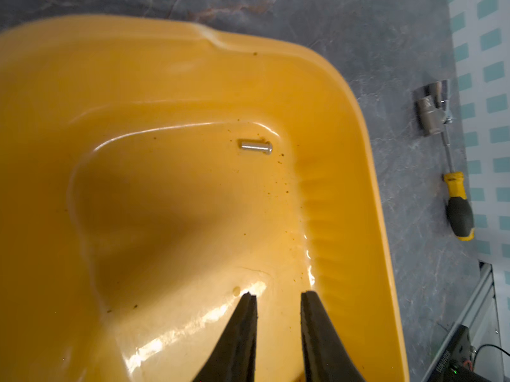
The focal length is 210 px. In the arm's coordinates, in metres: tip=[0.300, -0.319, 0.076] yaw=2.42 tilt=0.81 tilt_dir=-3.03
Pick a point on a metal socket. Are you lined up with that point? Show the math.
Metal socket: at (431, 112)
Where the gripper would land if it went straight down: (275, 306)
Offset right in the picture ≈ 0.293 m
Offset up in the picture ≈ 0.167 m
Picture right, in the arm's axes = (cos(yaw), sin(yaw)) = (cos(2.42), sin(2.42)) = (-0.751, 0.661)
Picture up, in the arm's axes = (-sin(yaw), cos(yaw)) = (-0.661, -0.751)
Move = offset right * picture right + offset up * picture up = 0.293 * (-0.751, 0.661) + 0.167 * (-0.661, -0.751) = (-0.330, 0.068) m
Goal = tip + move = (0.300, -0.319) + (-0.330, 0.068) = (-0.030, -0.251) m
Length of the move = sqrt((-0.330)^2 + 0.068^2) = 0.337 m
Lined up (within 0.02 m)? 0.337 >= 0.02, so no
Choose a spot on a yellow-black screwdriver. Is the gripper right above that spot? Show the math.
Yellow-black screwdriver: at (458, 204)
Where the gripper would land if it went straight down: (275, 306)
Offset right in the picture ≈ 0.383 m
Offset up in the picture ≈ 0.045 m
Picture right, in the arm's axes = (cos(yaw), sin(yaw)) = (cos(2.42), sin(2.42)) = (-0.751, 0.661)
Picture up, in the arm's axes = (-sin(yaw), cos(yaw)) = (-0.661, -0.751)
Move = offset right * picture right + offset up * picture up = 0.383 * (-0.751, 0.661) + 0.045 * (-0.661, -0.751) = (-0.317, 0.219) m
Goal = tip + move = (0.300, -0.319) + (-0.317, 0.219) = (-0.017, -0.100) m
Length of the move = sqrt((-0.317)^2 + 0.219^2) = 0.385 m
Lined up (within 0.02 m)? 0.385 >= 0.02, so no
